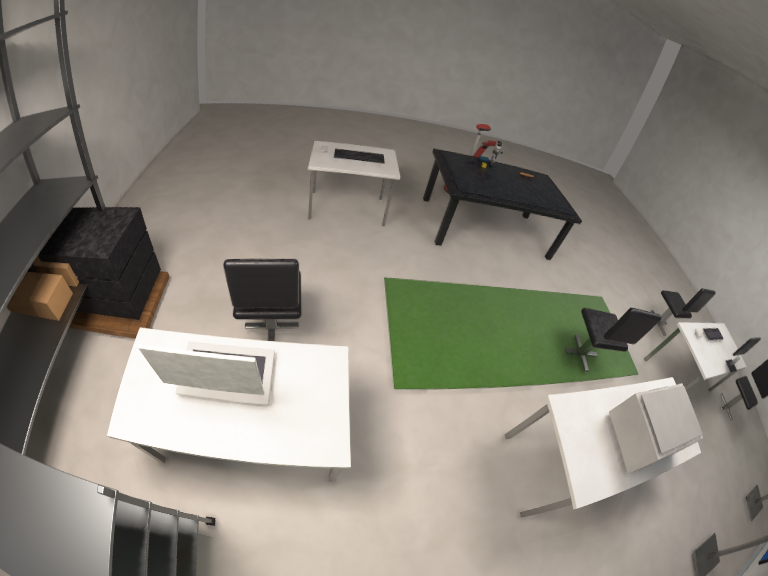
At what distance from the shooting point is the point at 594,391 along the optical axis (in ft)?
7.13

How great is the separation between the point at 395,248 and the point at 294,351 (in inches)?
86.71

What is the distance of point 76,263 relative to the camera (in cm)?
190.5

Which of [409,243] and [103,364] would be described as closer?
[103,364]

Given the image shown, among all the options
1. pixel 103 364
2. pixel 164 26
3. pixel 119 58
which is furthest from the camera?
pixel 164 26

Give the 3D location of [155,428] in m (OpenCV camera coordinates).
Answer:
(-1.243, 0.764, 1.469)

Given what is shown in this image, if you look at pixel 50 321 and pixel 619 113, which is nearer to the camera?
pixel 50 321

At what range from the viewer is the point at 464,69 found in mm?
6232

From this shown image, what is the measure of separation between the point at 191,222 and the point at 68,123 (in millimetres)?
1969

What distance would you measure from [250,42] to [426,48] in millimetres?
3650

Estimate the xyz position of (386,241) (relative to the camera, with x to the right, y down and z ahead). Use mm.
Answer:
(29, -541, 3968)

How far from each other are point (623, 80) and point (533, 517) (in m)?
9.44

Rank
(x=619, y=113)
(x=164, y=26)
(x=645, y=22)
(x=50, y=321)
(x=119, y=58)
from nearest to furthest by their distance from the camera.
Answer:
(x=50, y=321)
(x=119, y=58)
(x=164, y=26)
(x=645, y=22)
(x=619, y=113)

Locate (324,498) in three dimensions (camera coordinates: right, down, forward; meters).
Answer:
(-0.415, 1.469, 2.060)

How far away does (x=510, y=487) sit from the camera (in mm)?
2306

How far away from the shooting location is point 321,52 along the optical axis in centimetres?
580.5

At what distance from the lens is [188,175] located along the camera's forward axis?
4207mm

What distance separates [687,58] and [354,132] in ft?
26.83

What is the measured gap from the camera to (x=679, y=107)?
5081mm

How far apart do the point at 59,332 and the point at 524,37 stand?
8808 millimetres

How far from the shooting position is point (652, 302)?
14.357 feet

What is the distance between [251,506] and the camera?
6.249ft

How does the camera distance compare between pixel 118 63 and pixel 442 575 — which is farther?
pixel 118 63
